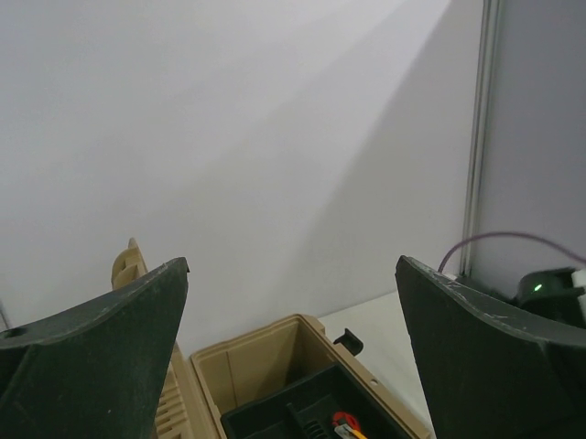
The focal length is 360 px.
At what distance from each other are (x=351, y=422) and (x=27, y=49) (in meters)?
0.773

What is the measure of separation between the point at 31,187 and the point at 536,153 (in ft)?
3.677

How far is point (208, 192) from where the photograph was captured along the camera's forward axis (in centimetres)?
76.6

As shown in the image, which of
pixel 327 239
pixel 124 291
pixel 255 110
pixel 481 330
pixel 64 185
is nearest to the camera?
pixel 481 330

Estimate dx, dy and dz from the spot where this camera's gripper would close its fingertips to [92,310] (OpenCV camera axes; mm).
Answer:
(-50, 5, -59)

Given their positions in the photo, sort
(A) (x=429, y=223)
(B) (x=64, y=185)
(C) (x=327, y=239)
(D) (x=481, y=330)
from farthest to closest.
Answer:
(A) (x=429, y=223) > (C) (x=327, y=239) > (B) (x=64, y=185) > (D) (x=481, y=330)

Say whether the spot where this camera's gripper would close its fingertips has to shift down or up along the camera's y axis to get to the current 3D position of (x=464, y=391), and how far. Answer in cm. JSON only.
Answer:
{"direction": "down", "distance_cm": 2.5}

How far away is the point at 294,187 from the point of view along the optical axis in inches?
33.29

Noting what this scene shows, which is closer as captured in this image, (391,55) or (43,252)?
(43,252)

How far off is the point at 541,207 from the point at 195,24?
92.0cm

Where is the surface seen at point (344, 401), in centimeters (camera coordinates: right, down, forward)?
(7.7, 28.6, 56.6)

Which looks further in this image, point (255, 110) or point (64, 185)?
point (255, 110)

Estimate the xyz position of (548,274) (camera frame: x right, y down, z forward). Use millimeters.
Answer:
(318, 66, 448)

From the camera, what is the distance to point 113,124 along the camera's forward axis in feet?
2.150

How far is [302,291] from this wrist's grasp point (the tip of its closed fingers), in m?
0.818

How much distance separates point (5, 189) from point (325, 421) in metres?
0.667

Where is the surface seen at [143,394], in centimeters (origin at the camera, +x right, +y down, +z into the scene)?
(-4.6, 5.2, 10.7)

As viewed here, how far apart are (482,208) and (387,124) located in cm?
43.2

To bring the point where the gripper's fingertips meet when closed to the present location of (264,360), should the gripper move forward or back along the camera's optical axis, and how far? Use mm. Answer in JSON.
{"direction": "forward", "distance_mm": 553}

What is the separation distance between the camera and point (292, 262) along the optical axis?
90.9cm

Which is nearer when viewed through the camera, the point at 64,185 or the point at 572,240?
the point at 64,185

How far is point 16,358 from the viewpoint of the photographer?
2.35 inches

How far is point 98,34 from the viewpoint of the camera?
60.4 cm

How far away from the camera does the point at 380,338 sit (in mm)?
895

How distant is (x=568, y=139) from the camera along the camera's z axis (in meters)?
0.826

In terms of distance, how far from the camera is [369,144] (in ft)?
2.934

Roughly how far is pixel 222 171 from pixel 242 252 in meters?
0.199
